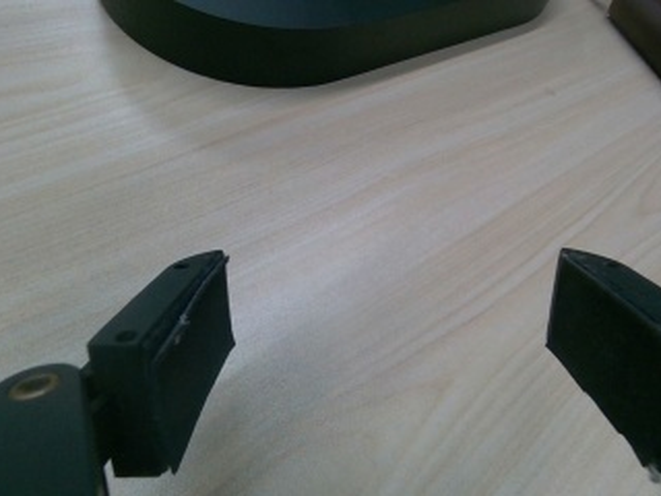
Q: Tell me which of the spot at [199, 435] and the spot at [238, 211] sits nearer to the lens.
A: the spot at [199, 435]
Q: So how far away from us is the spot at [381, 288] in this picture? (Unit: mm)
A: approximately 159 millimeters
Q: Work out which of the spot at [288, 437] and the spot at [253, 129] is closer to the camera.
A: the spot at [288, 437]
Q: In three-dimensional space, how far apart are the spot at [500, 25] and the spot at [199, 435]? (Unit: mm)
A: approximately 264 millimeters
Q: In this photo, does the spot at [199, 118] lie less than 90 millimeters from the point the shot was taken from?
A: no
